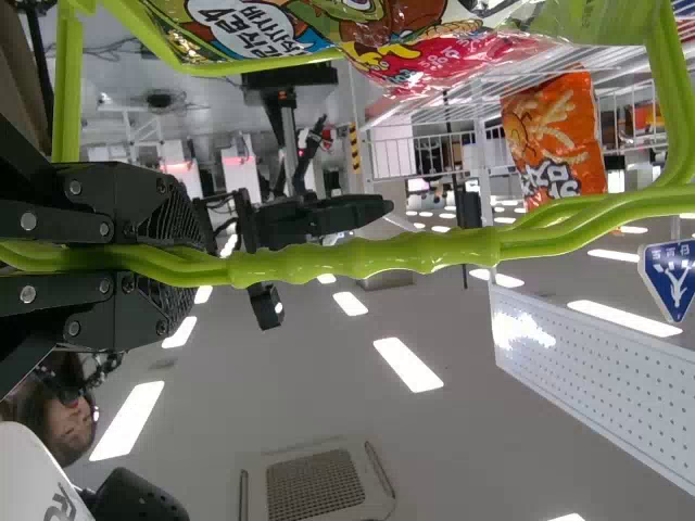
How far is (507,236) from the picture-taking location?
145 millimetres

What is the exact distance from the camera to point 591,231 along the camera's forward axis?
14.4 cm

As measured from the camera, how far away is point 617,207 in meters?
0.143

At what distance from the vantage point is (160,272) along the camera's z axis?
0.138 meters

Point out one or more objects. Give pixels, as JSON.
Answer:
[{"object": "vent", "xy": [315, 486]}]

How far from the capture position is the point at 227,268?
146 mm
